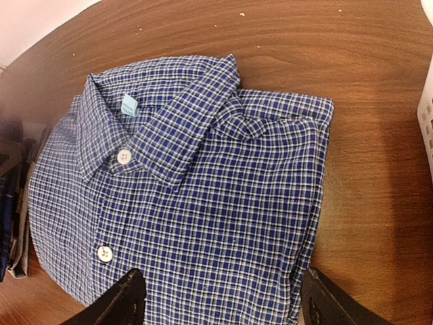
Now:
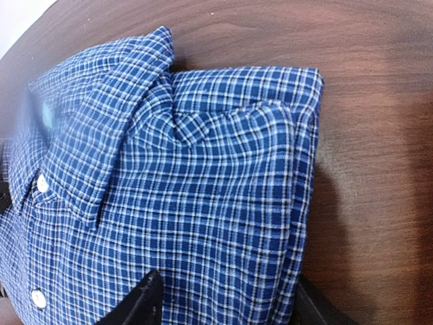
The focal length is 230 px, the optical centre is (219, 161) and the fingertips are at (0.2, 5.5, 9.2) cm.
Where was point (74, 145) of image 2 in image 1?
[165, 130]
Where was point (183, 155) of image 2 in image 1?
[247, 144]
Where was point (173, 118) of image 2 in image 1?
[244, 120]
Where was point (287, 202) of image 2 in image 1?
[314, 171]
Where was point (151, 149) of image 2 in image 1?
[226, 138]
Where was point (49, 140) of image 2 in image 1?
[125, 125]
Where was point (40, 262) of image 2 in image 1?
[114, 221]
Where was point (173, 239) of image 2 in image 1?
[239, 196]
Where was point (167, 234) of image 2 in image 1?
[235, 193]
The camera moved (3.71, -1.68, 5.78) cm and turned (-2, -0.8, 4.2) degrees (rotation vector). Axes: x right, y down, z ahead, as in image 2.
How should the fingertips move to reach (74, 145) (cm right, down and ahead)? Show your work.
In image 1: (165, 130)
Lens distortion: too large to triangulate
Estimated depth ≈ 10.3 cm
Right of the camera ≈ -7.6 cm
Down from the camera ≈ -0.8 cm
From the fingertips = (right, down, depth) - fingertips = (-7.6, -0.8, 10.3) - (0.2, 5.5, 9.2) = (-7.8, -6.3, 1.1) cm
Between the fingers? no
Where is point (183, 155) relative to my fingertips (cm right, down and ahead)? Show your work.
In image 1: (247, 144)
Lens distortion: small
Without the rotation = (247, 144) rotated by (2, 0.8, -4.2) degrees = (249, 134)
Disparity in x = 249 - 183 = 66 px
Pixels from centre = 249 - 219 = 30 px
Depth = (focal length × move right - pixels from centre × move ahead) / disparity = (230 × 3.71 - 30 × 5.78) / 66 = (853.3 - 173.4) / 66 = 679.9 / 66 = 10.3 cm
Right of the camera = (x - centre x) × depth / focal length = (183 - 219) × 10.3 / 230 = -1.6 cm
Down from the camera = (y - centre y) × depth / focal length = (155 - 161) × 10.3 / 230 = -0.3 cm
From the fingertips = (right, down, depth) - fingertips = (-1.6, -0.3, 10.3) - (0.2, 5.5, 9.2) = (-1.8, -5.8, 1.1) cm
Between the fingers? no
